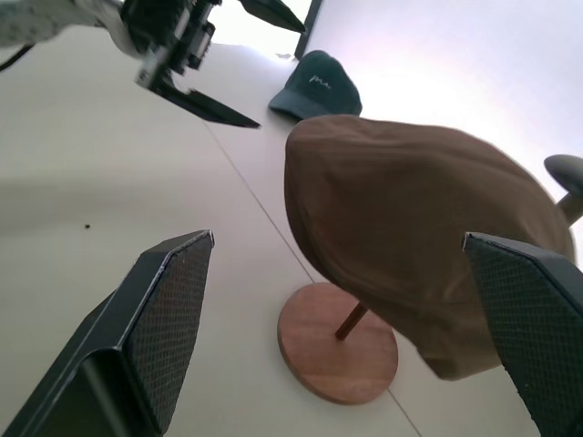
Query: How far back from the lens is point (162, 247)?
Result: Roughly 83 mm.
Query: point (557, 259) further from lens than point (325, 180)
Result: No.
Query: Please report the distance between the lens and point (369, 382).
Result: Roughly 372 mm.
Query: Along the viewing direction, how far away is point (179, 282)?
Result: Roughly 78 mm.
Query: what is distance between point (162, 247) and point (179, 282)
Result: Roughly 10 mm.
Query: From this vantage point, how far off is point (571, 347)?
Result: Roughly 63 mm.
Query: What's the camera depth reading for point (342, 184)?
Result: Roughly 220 mm.
